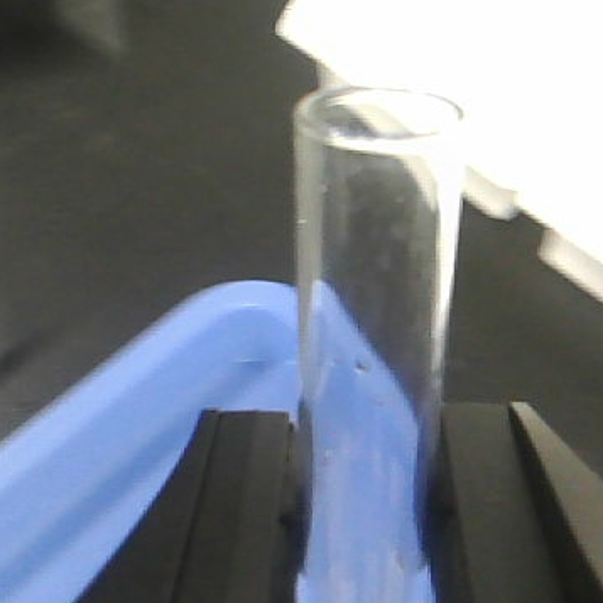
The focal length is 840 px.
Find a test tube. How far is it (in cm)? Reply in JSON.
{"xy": [380, 166], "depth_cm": 9.0}
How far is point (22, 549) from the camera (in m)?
0.318
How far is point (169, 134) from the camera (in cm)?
48.0
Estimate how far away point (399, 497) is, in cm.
10.0
